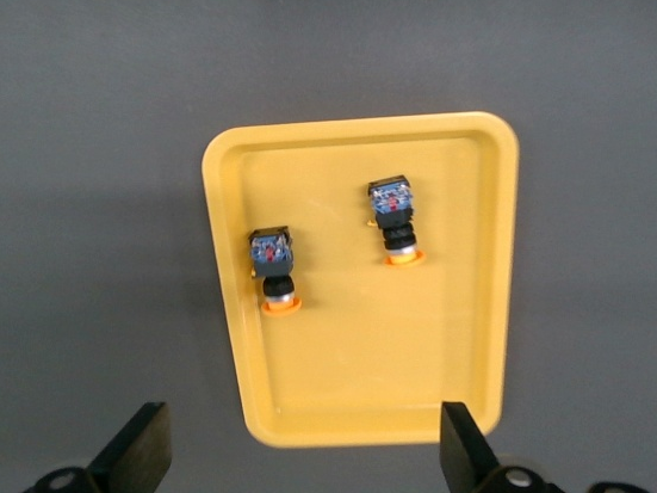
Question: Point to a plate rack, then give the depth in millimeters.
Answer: I don't see the plate rack anywhere in the frame.

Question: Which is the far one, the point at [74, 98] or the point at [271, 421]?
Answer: the point at [271, 421]

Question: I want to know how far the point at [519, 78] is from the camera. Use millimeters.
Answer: 389 mm

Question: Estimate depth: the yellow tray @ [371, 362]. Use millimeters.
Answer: 482 mm

